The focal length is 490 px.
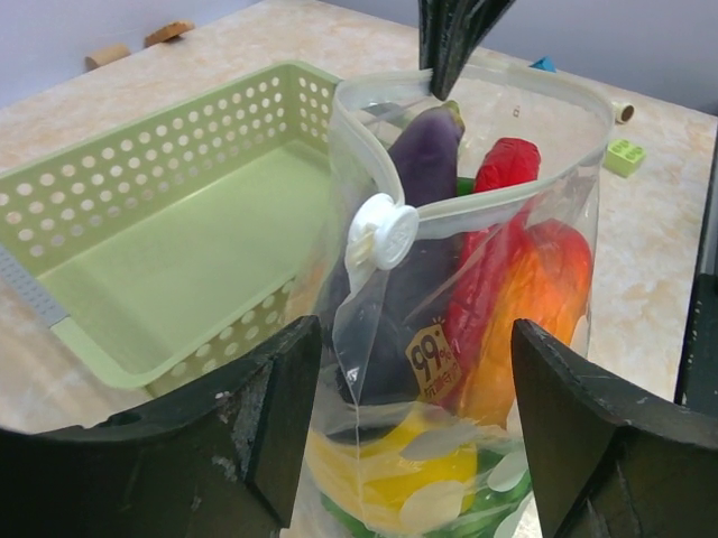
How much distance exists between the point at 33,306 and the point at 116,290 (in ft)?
0.377

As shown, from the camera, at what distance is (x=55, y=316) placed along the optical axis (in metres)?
0.264

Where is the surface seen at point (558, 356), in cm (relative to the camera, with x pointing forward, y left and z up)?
(10.4, -4.4, -2.0)

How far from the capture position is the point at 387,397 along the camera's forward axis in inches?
5.72

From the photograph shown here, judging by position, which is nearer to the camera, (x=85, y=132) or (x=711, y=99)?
(x=85, y=132)

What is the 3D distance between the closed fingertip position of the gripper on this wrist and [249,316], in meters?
0.148

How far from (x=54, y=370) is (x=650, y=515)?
368mm

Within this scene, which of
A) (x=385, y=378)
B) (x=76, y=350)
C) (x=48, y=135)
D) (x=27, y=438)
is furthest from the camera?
(x=48, y=135)

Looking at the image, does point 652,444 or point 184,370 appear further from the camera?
point 184,370

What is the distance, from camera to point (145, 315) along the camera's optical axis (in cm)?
36.7

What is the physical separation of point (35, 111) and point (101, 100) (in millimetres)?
64

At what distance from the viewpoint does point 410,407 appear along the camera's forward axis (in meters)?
0.148

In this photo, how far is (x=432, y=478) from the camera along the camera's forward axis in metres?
0.161

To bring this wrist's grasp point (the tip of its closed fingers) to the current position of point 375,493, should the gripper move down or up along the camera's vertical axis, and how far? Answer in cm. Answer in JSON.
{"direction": "down", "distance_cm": 5.7}

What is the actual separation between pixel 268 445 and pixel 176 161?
1.239 feet

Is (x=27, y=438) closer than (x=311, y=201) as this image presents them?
Yes

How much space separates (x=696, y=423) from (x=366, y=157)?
0.111m

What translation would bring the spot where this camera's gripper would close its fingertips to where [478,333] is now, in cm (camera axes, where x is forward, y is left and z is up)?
(0.0, -2.1, -0.1)

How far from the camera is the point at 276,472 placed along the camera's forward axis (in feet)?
0.359

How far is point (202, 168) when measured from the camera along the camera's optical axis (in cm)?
45.3

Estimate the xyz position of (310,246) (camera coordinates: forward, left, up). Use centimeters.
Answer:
(41.2, 3.9, 1.9)

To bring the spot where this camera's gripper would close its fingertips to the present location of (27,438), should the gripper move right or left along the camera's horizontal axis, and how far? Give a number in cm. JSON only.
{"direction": "left", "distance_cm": 4.6}

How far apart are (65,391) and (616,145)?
538 millimetres

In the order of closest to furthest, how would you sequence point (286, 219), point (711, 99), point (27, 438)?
1. point (27, 438)
2. point (286, 219)
3. point (711, 99)

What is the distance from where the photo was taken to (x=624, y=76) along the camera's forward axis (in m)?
0.667

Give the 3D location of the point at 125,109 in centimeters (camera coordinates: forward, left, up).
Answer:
(56.5, 25.7, 17.7)

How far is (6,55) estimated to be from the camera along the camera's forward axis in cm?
57.4
